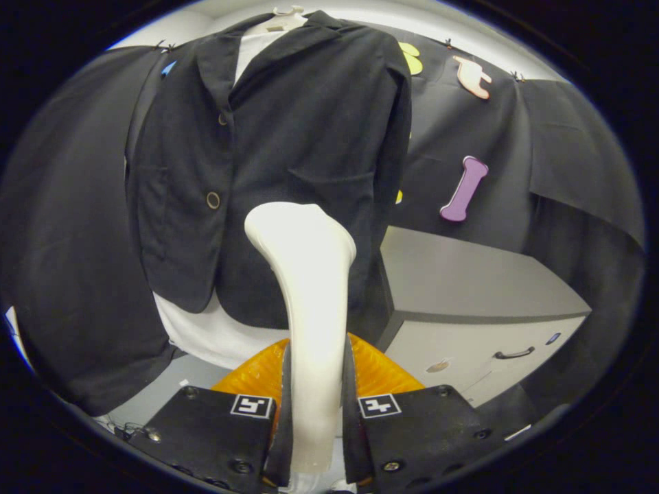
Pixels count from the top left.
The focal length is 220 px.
Question: Can the camera see the black blazer right now? Yes or no?
Answer: Yes

Question: Locate a white shirt with one point. Not visible? Then just say "missing".
Answer: (212, 333)

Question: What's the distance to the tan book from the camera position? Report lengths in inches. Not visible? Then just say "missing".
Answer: missing

Question: Locate a grey cabinet and estimate the distance from the camera (inches). Not visible? Then just say "missing".
Answer: (480, 288), 11.2 inches

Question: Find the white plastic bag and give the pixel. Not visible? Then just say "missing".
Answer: missing

